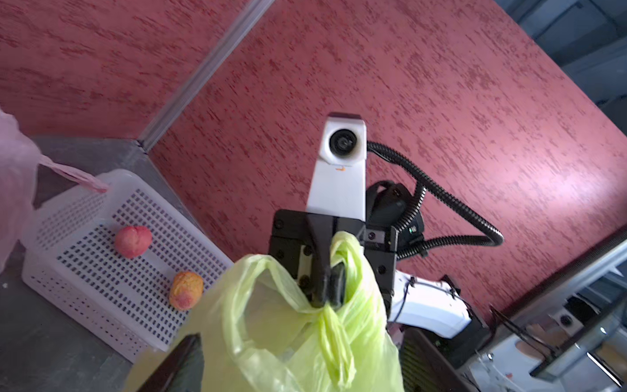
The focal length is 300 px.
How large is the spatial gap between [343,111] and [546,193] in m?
0.53

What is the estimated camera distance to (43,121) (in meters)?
0.60

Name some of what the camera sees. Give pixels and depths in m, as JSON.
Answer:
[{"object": "white perforated plastic basket", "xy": [86, 262], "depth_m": 0.520}, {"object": "orange peach", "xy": [186, 290], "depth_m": 0.591}]

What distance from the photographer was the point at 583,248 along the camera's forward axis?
74.2cm

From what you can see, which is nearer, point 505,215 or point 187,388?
point 187,388

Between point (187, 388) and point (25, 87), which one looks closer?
point (187, 388)

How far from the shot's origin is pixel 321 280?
159 millimetres

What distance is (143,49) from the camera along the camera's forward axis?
64.7 cm

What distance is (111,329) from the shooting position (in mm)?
447

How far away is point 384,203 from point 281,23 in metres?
0.70

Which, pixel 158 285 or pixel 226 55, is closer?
pixel 158 285

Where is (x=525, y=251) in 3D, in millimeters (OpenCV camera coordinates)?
(522, 124, 767)

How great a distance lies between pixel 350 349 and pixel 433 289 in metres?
0.33

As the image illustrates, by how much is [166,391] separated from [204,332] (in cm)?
7.8

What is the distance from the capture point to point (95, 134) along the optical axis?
0.75 meters

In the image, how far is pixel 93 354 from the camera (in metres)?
0.45

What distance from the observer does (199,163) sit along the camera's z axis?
0.91 meters

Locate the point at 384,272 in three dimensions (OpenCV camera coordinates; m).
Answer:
(0.056, 0.056, 0.242)
